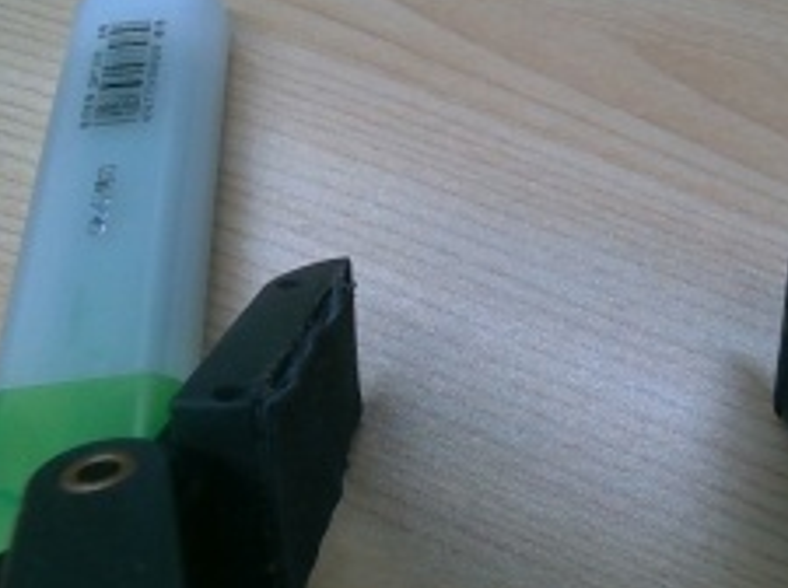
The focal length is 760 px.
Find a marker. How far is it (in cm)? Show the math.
Position in the image: (103, 320)
Endpoints: (20, 261), (201, 303)
Span in pixels = √((201 - 20)² + (303 - 261)²) = 186 px
Physical span ≈ 2.4 cm
Distance = focal length × physical span / span in pixels = 760 × 2.4 / 186 = 9.8 cm
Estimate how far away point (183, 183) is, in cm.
11.0
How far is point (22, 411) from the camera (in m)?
0.09
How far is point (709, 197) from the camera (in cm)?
12.5
